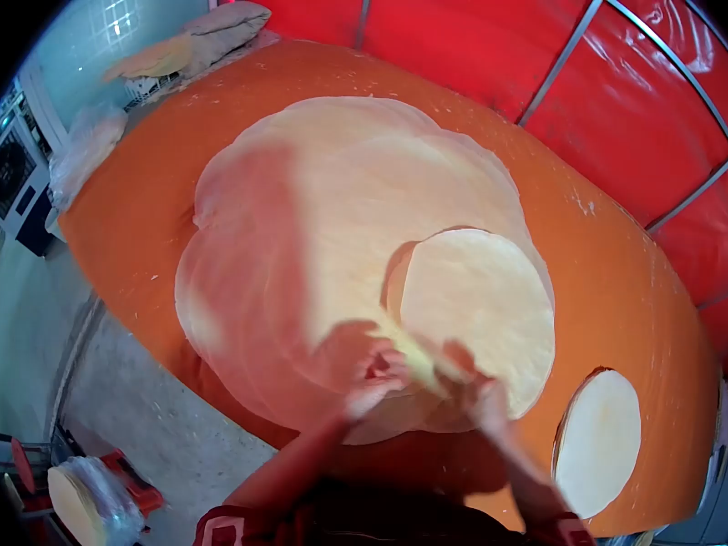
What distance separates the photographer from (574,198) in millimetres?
727

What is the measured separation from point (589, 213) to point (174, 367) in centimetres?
122.7

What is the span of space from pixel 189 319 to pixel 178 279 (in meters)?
0.079

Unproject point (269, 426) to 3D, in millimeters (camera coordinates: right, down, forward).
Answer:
(-146, 226, 357)

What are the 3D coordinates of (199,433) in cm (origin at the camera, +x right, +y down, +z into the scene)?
(-83.7, 77.1, 103.9)

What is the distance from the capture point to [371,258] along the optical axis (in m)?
0.518

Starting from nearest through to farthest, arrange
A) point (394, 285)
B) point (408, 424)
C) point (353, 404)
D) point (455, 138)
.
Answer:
point (353, 404) → point (408, 424) → point (394, 285) → point (455, 138)

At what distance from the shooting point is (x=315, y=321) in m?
0.452

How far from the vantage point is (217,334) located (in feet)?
1.361

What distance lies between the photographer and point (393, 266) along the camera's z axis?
504 millimetres

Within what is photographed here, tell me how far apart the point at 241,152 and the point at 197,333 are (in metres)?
0.424

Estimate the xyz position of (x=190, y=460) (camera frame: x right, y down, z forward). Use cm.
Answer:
(-96.6, 97.0, 102.6)

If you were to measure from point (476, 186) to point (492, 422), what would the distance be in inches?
21.51

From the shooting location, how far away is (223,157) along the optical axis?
0.571 m

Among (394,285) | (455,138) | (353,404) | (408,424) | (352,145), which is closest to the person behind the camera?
(353,404)

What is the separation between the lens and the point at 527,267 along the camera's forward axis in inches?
20.94

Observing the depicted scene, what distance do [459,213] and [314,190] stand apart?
32.1 centimetres

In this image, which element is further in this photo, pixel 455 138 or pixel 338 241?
pixel 455 138

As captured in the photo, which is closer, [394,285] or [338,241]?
[394,285]

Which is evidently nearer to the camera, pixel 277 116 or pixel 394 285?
pixel 394 285

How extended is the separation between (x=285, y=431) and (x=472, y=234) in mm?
492

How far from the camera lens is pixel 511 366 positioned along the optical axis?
460 mm

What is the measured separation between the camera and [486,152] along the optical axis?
2.335ft
